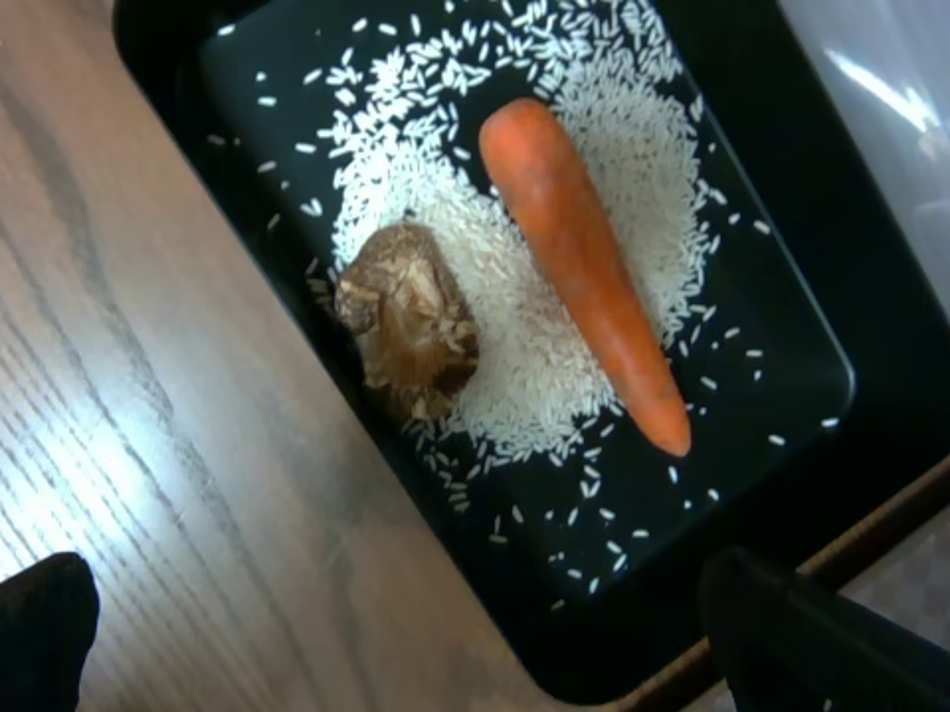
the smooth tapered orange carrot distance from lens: 21.0 cm.
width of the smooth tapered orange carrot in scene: 2.5 cm.
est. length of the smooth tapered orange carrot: 13.7 cm.
